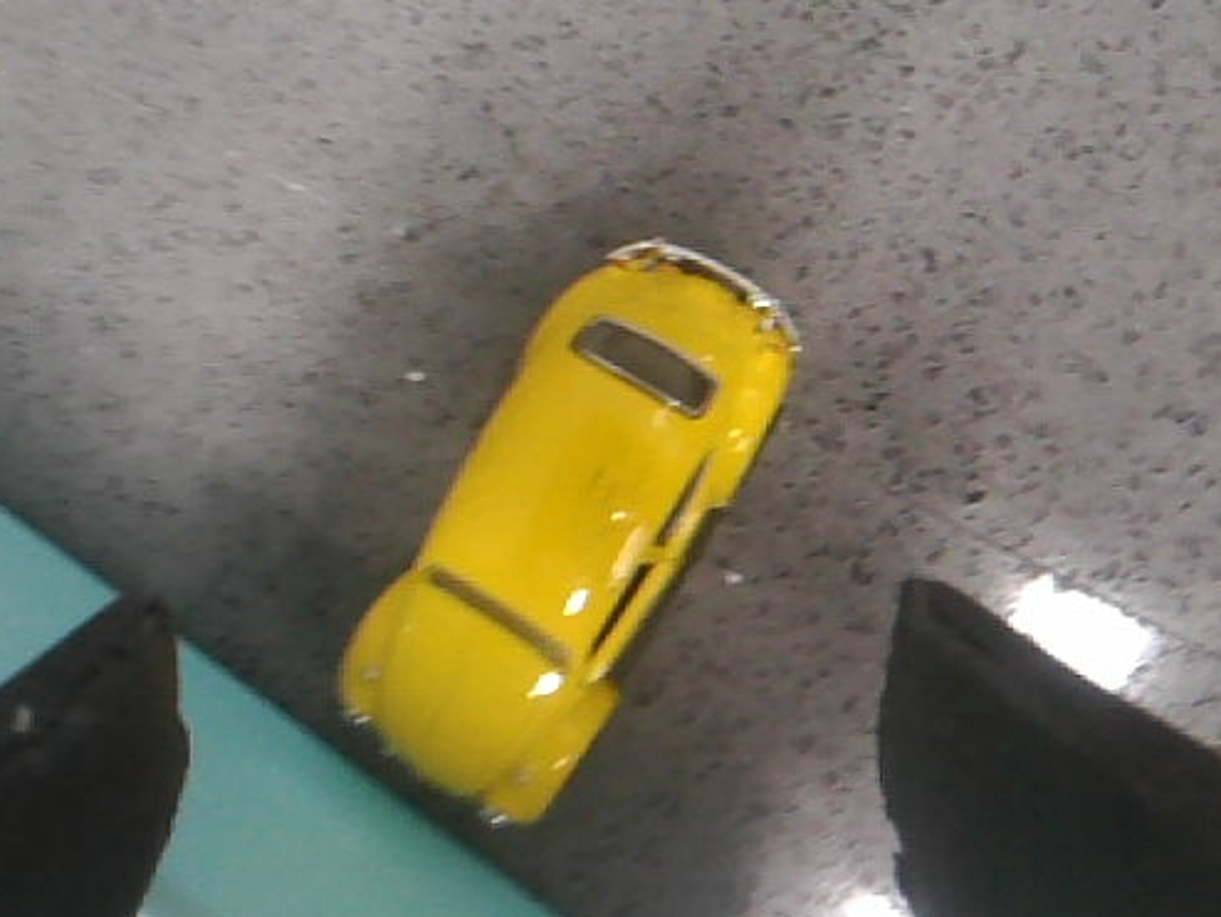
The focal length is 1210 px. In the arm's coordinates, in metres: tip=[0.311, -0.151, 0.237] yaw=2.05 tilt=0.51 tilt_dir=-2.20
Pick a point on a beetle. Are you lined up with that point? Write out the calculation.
Beetle: at (569, 525)
Spot straight below the gripper: (632, 636)
Gap right in the image ≈ -0.009 m
Gap up in the image ≈ 0.018 m
Image right, in the arm's axes = (cos(yaw), sin(yaw)) = (cos(2.05), sin(2.05)) = (-0.461, 0.887)
Image up, in the arm's axes = (-sin(yaw), cos(yaw)) = (-0.887, -0.461)
Move = gap right · image right + gap up · image up = -0.009 · (-0.461, 0.887) + 0.018 · (-0.887, -0.461) = (-0.012, -0.016) m
New position = tip + move = (0.311, -0.151) + (-0.012, -0.016) = (0.299, -0.167) m
Distance to move = √((-0.012)² + (-0.016)²) = 0.02000 m
Lined up (within 0.02 m)? 0.02000 ≥ 0.02, so no
